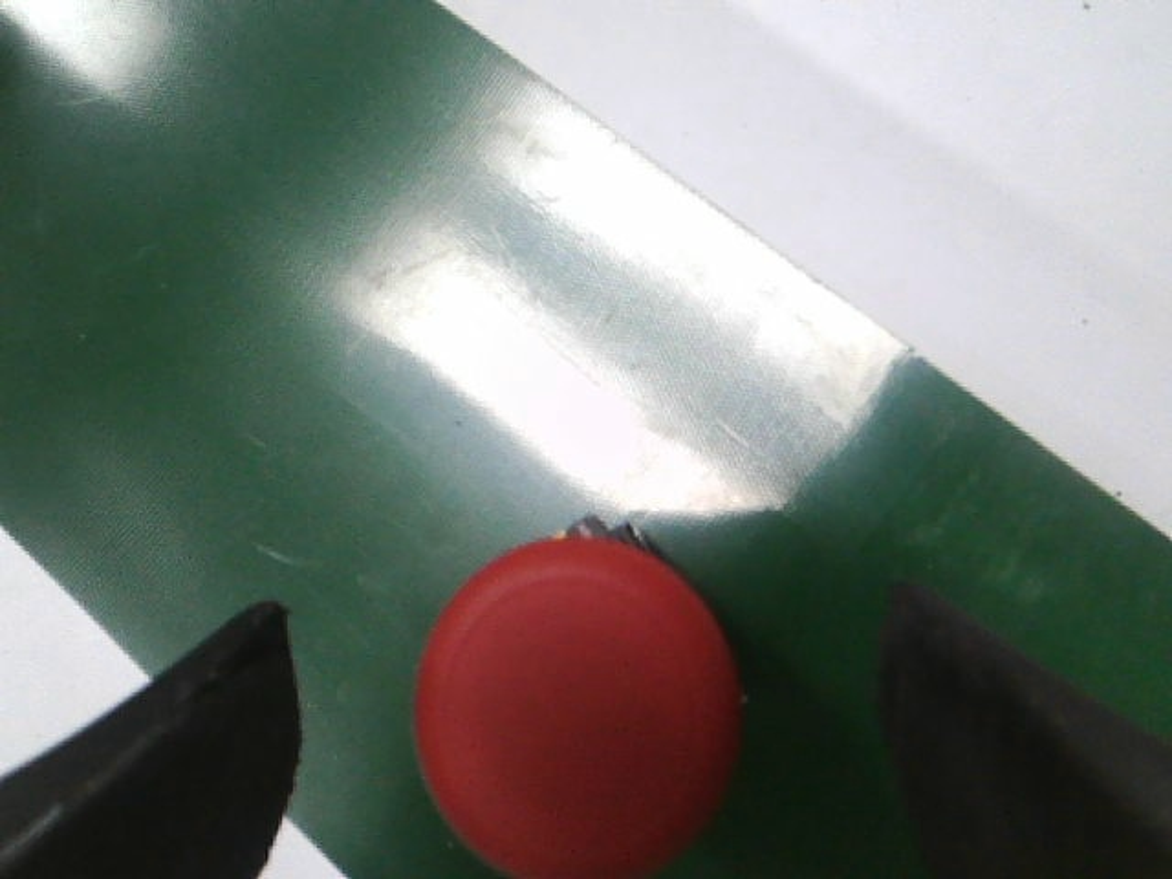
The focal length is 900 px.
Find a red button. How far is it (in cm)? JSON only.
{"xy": [579, 691], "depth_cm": 12.0}
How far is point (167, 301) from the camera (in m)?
0.199
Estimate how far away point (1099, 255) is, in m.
0.245
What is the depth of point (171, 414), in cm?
19.5
